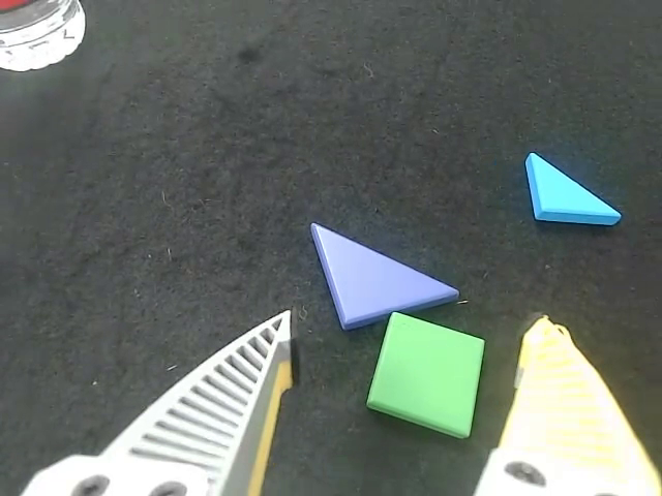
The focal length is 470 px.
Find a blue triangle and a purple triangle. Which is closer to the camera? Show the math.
Blue triangle: pixel (568, 193), depth ≈ 20.5 cm
Purple triangle: pixel (378, 279), depth ≈ 18.2 cm
Depths: 18.2 < 20.5
Closer: purple triangle
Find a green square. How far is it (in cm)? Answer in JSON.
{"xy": [425, 374], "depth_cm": 16.2}
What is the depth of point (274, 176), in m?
0.218
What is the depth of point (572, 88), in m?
0.251
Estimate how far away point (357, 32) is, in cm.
27.1
